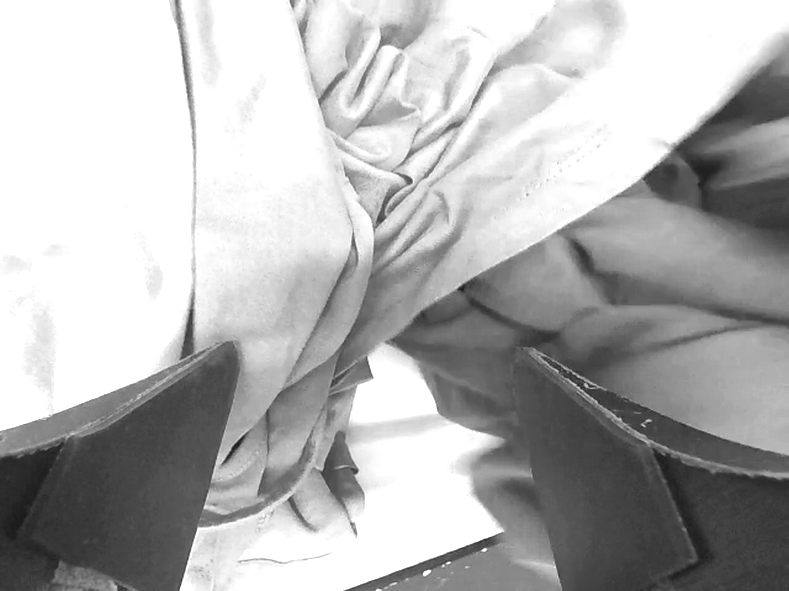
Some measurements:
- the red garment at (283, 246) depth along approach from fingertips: 2.6 centimeters.
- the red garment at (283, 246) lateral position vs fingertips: 2.9 centimeters left.
